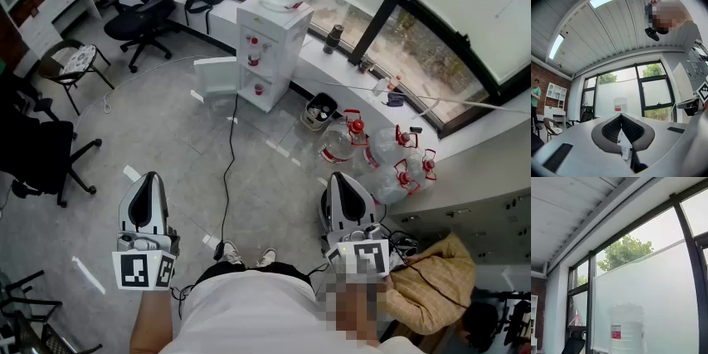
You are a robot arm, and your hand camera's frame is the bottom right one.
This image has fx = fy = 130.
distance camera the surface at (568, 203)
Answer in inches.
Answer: 74.0 in
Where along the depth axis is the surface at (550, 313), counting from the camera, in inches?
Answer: 108.3 in
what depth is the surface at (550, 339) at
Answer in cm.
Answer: 240.2 cm
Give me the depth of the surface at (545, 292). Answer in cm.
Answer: 339.7 cm
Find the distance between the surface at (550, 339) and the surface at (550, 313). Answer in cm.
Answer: 65.0 cm
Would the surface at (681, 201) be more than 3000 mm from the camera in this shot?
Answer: no
